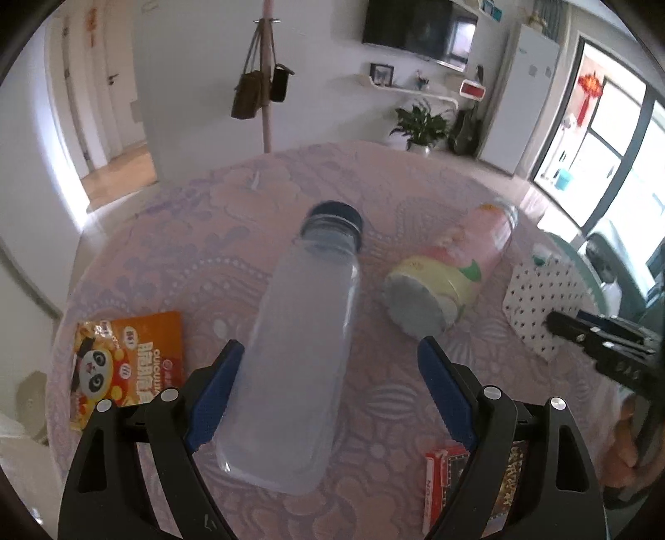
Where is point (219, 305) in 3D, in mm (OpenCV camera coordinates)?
(-74, 20, 157)

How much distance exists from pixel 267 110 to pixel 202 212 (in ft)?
4.02

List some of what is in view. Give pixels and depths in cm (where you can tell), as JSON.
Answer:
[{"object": "pink bottle", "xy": [453, 274], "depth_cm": 12.4}, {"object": "pink table", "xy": [258, 200], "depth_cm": 22.0}, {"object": "orange panda snack packet", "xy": [125, 366], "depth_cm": 11.4}, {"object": "clear plastic bottle", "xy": [304, 341]}]

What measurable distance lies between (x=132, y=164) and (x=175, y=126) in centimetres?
118.8

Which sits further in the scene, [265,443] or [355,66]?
[355,66]

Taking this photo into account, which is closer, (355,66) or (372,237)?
(372,237)

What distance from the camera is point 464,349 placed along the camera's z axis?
15.3 cm

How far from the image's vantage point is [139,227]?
18.9 centimetres

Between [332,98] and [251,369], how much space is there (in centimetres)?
176.1

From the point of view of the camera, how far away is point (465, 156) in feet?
7.09

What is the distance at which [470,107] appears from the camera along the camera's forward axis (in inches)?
71.84

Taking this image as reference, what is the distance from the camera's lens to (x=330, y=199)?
22.8 cm

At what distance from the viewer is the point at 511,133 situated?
1785 millimetres

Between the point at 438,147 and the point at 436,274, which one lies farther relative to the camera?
the point at 438,147

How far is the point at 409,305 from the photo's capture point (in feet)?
0.46

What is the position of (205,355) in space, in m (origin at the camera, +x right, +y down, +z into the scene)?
(-0.076, 0.049, 0.136)

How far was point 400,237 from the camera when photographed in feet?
0.68

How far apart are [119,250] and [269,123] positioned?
128.9 cm
